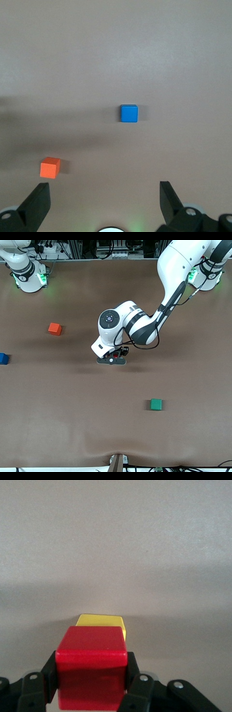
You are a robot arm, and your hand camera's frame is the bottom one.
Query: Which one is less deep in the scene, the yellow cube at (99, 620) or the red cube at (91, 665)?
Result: That's the red cube.
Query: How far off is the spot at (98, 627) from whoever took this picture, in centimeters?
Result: Maybe 17.1 centimeters.
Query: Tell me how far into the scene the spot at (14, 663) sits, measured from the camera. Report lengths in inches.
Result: Approximately 9.2 inches.
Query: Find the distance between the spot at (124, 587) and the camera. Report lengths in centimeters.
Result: Somewhere near 22.5 centimeters.
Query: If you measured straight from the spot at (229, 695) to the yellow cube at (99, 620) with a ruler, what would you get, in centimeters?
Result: That's roughly 20.3 centimeters.
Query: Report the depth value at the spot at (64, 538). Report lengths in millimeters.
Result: Close to 213 millimeters.
